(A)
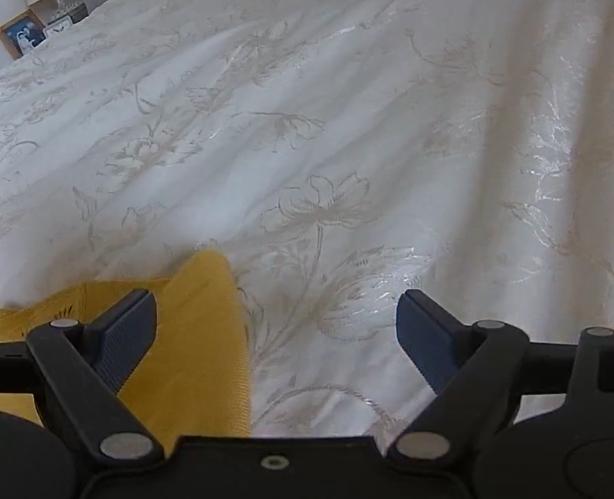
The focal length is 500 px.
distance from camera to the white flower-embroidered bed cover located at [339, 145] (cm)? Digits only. 32.1
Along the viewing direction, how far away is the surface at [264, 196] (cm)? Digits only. 31.0
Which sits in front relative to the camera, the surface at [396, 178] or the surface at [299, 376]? surface at [299, 376]
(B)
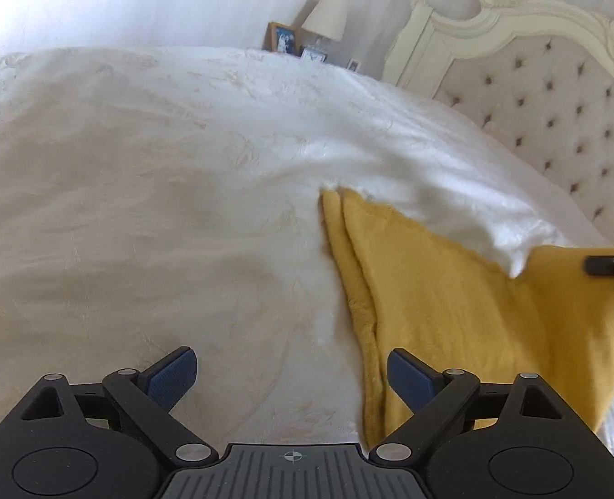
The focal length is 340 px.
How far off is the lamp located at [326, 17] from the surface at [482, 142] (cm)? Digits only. 98.7
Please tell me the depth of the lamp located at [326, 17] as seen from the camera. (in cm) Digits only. 136.1
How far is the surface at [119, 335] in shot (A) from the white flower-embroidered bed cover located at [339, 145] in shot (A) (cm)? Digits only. 23.6
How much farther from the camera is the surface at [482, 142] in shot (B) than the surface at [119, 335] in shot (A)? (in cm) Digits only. 84.6
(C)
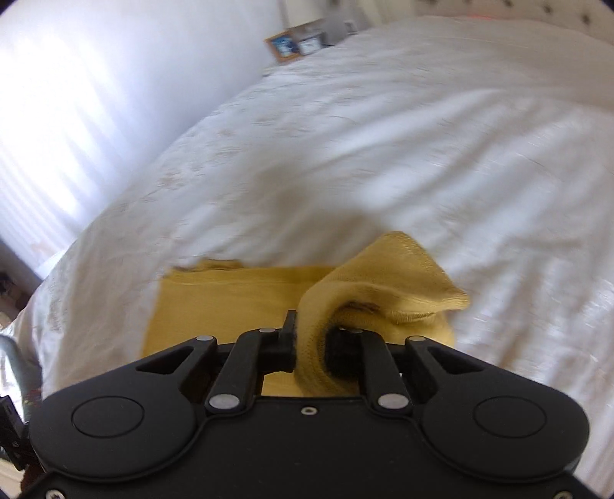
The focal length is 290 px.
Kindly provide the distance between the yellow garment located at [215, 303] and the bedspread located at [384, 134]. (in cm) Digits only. 32.1
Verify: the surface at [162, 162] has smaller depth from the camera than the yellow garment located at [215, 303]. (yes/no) no
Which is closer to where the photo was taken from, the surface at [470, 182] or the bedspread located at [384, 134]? surface at [470, 182]
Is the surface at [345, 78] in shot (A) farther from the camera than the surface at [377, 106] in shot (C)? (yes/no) no
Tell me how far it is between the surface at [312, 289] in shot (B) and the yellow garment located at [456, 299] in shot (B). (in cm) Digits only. 14.3
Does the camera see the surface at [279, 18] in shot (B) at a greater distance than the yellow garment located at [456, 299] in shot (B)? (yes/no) yes
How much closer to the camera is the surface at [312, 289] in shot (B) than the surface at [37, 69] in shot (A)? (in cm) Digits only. 52.1
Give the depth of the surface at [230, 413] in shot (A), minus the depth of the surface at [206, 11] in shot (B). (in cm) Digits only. -90.0
